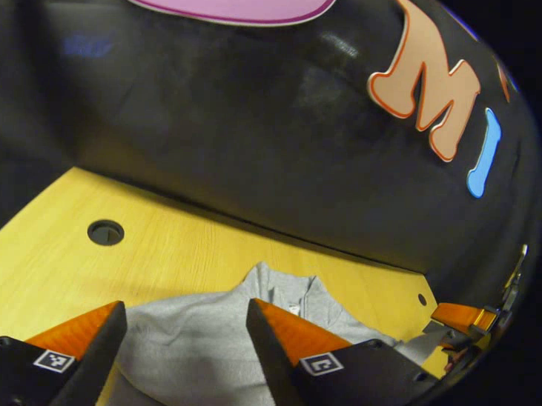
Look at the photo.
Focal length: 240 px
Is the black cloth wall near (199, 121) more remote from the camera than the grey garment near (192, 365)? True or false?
true
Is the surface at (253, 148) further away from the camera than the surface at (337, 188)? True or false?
false
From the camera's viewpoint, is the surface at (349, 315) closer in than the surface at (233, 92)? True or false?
false
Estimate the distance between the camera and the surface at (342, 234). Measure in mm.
approximately 445 mm
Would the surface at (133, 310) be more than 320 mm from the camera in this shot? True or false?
false
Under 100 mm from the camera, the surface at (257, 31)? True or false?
false
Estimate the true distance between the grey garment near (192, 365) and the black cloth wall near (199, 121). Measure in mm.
approximately 312 mm
